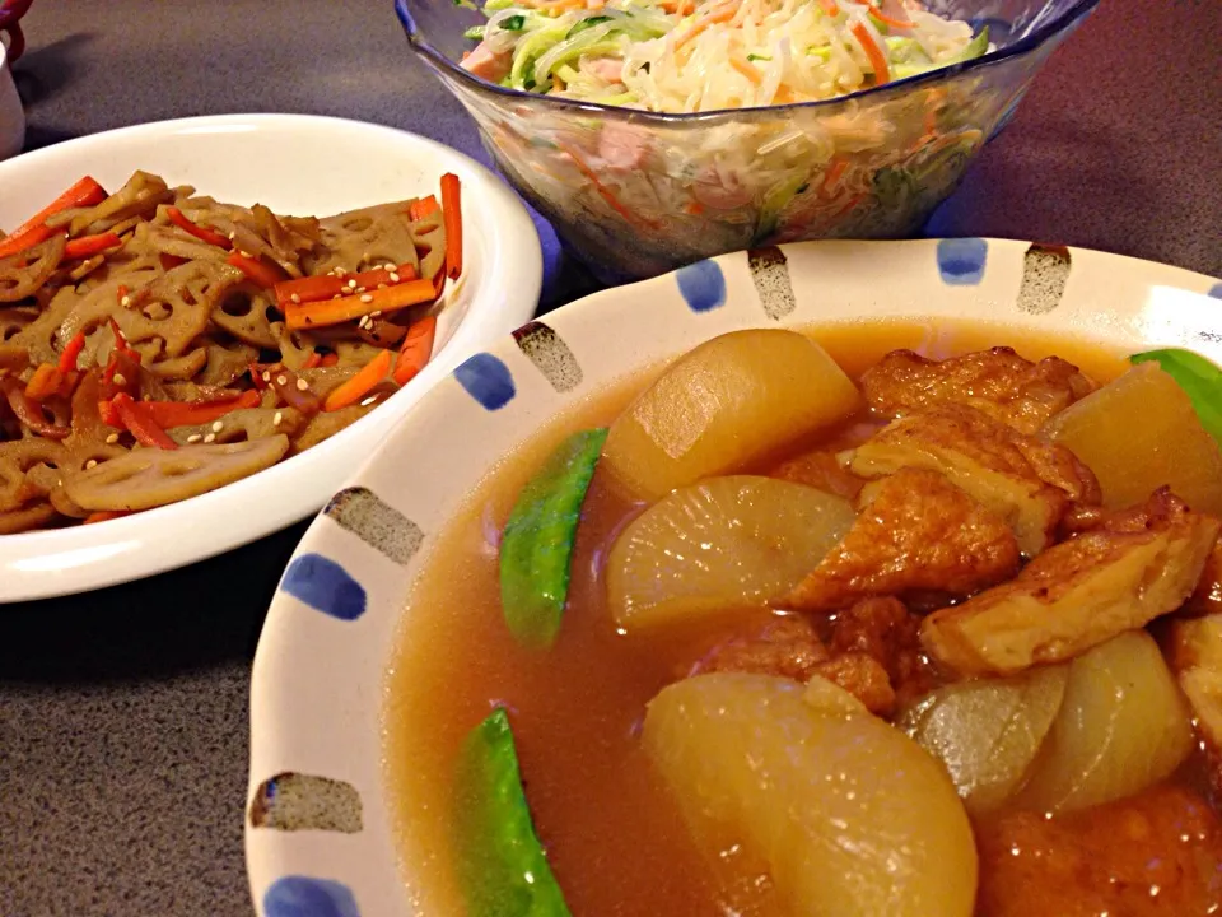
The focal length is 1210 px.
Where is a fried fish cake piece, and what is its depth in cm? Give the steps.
Location: (985, 468)
Edges: (878, 432), (1097, 501)
Span in pixels = sqrt((1097 - 878)^2 + (501 - 432)^2) = 230 px
Real span: about 5.0 cm
Distance from the camera = focal length * real span / span in pixels = 1210 * 5.0 / 230 = 26.3 cm
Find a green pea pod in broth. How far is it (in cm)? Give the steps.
Location: (546, 539)
Edges: (518, 641), (574, 434)
Span in pixels = sqrt((574 - 518)^2 + (641 - 434)^2) = 214 px
Real span: about 4.8 cm
Distance from the camera = focal length * real span / span in pixels = 1210 * 4.8 / 214 = 27.1 cm
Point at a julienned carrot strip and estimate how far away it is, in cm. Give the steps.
Location: (358, 305)
Edges: (285, 320), (433, 289)
Span in pixels = sqrt((433 - 285)^2 + (320 - 289)^2) = 151 px
Real span: about 4.7 cm
Distance from the camera = focal length * real span / span in pixels = 1210 * 4.7 / 151 = 37.7 cm
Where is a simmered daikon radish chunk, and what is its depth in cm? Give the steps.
Location: (726, 410)
Edges: (603, 461), (833, 362)
Span in pixels = sqrt((833 - 603)^2 + (461 - 362)^2) = 250 px
Real span: about 5.9 cm
Distance from the camera = focal length * real span / span in pixels = 1210 * 5.9 / 250 = 28.6 cm
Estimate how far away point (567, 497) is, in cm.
28.2
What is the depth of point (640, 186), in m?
0.325
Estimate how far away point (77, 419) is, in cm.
34.6
